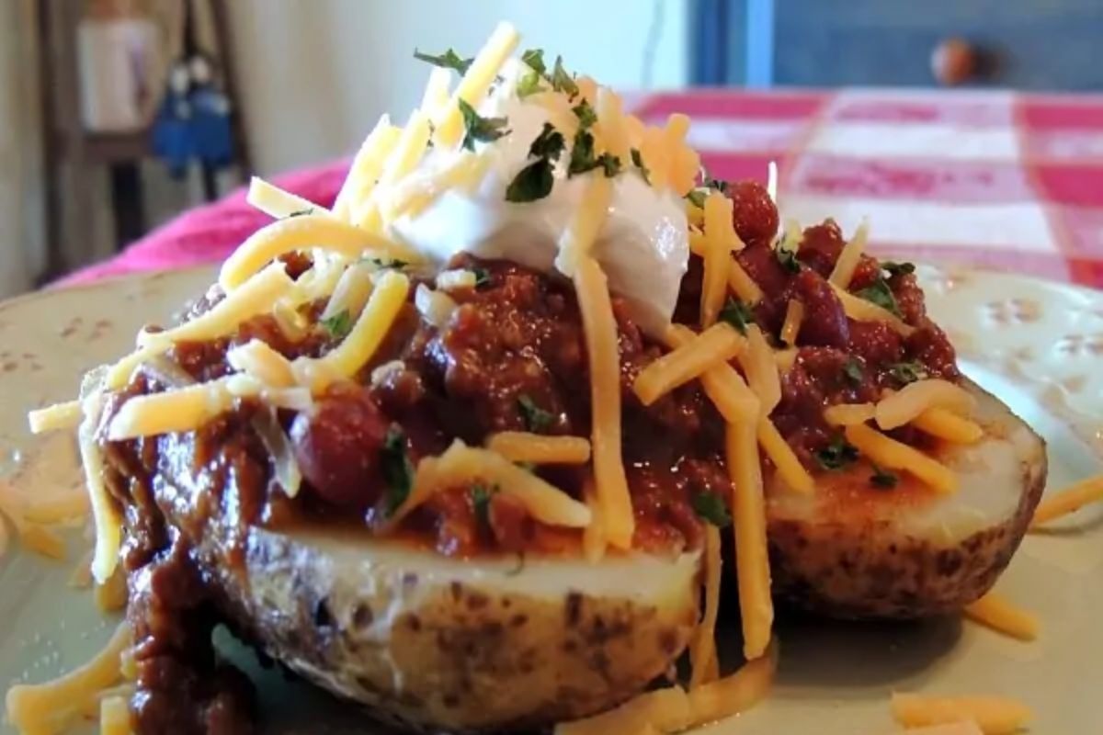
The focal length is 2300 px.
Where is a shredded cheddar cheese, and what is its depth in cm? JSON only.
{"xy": [605, 402], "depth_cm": 31.5}
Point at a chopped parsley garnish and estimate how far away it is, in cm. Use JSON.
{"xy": [395, 469], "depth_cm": 30.4}
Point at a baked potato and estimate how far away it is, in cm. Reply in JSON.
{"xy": [910, 529], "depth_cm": 32.4}
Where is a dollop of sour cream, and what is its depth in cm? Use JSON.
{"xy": [540, 222], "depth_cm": 32.5}
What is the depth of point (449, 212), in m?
0.33
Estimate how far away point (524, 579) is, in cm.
29.8
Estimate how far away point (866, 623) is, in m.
0.34
